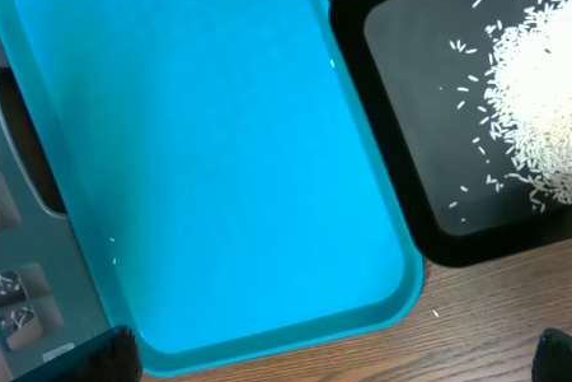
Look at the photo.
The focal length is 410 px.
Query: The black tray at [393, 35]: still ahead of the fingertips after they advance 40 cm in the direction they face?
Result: No
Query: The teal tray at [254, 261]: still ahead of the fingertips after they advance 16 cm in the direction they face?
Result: Yes
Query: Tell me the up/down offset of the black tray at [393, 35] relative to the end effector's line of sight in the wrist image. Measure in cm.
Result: Estimate: 5.6 cm up.
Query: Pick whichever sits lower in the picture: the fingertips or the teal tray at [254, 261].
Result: The fingertips are lower in the picture.
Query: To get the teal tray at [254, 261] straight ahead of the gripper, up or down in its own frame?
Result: It's down.
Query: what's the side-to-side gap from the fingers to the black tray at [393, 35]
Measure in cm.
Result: Best guess: 3.8 cm right.
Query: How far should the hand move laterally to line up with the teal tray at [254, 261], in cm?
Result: 6.7 cm left.
